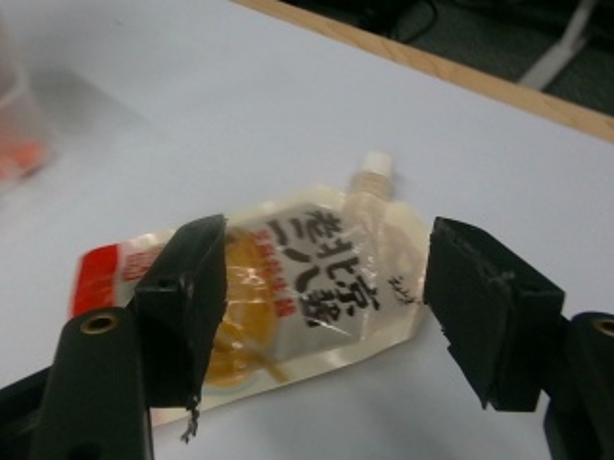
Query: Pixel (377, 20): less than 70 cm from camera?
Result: No
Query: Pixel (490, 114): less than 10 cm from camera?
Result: No
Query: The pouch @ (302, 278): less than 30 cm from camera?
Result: Yes
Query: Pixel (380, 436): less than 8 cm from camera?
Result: No
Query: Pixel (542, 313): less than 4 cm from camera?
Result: No
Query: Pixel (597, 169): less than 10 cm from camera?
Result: No
